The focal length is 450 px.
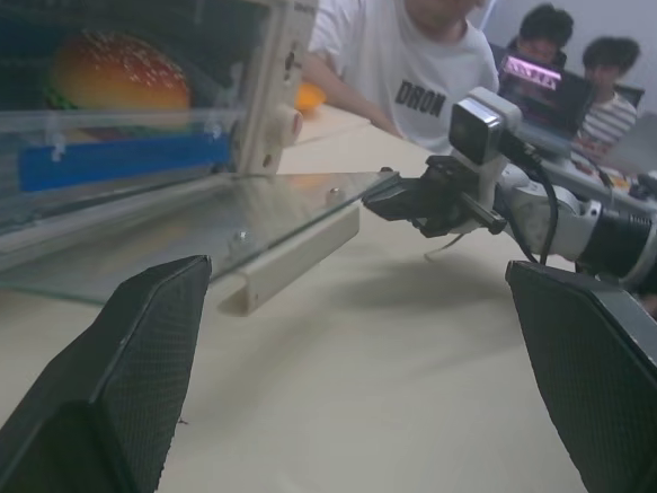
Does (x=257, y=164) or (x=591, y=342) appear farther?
(x=257, y=164)

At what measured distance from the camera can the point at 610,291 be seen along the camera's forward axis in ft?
0.240

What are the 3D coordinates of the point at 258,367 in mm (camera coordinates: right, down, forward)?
(-42, 73, 268)

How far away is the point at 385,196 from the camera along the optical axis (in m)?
0.358

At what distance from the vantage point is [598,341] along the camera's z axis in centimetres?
6.9

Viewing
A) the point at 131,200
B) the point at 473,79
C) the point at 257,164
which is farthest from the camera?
the point at 473,79

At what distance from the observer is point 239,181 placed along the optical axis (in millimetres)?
342

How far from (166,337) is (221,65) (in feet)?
1.023

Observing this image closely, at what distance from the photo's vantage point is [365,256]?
40.4cm

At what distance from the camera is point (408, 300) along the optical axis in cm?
36.7

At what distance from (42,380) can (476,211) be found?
0.340m

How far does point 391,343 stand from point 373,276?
76 mm

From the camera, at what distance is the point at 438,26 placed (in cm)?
93.0

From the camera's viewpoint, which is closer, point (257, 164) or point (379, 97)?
point (257, 164)

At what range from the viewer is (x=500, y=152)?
1.114ft

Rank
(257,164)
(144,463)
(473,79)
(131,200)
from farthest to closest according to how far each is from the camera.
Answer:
(473,79)
(257,164)
(131,200)
(144,463)

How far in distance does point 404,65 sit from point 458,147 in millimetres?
700

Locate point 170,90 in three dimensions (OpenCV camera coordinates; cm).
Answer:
(-11.0, -10.9, 30.9)

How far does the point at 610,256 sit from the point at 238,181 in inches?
12.34

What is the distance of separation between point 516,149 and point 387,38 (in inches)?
29.07

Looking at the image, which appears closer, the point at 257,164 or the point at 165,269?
the point at 165,269

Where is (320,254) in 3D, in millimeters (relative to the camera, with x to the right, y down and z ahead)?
(-7, 7, 376)

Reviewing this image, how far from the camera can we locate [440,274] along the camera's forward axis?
415 mm
